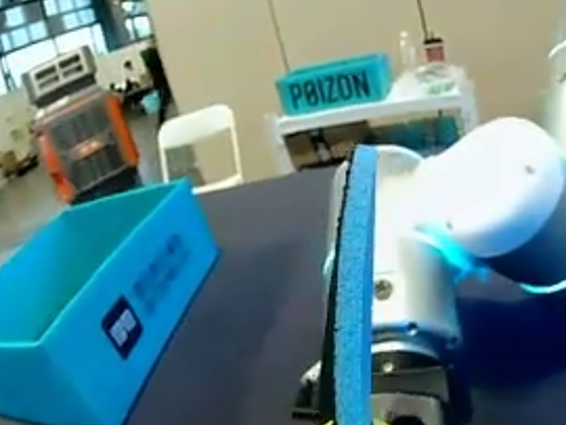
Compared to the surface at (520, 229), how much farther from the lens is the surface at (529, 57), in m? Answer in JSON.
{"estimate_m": 1.43}
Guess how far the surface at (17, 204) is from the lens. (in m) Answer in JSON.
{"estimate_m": 5.77}
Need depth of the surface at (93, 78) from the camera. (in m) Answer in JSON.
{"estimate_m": 3.34}
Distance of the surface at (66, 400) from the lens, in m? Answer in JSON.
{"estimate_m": 0.40}
